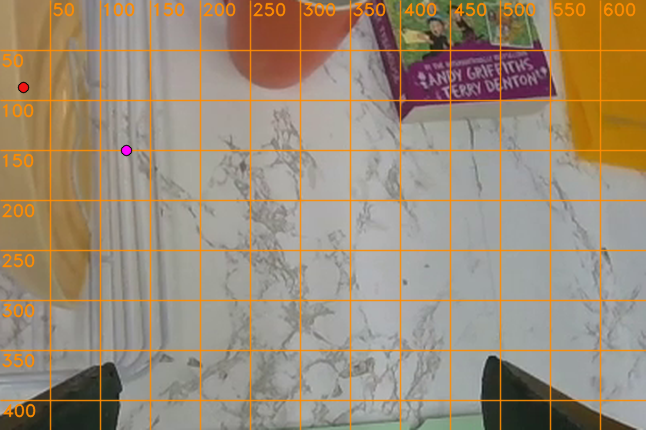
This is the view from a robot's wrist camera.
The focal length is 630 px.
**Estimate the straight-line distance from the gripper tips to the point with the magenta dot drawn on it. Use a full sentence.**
The gap between the jaw tips and the point with the magenta dot drawn on it is about 0.292 meters.

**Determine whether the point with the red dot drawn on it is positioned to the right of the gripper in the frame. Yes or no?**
no

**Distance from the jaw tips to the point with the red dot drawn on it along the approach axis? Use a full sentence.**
The forward distance from the fingertips along the gripper's pointing direction to the point with the red dot drawn on it is 0.094 meters.

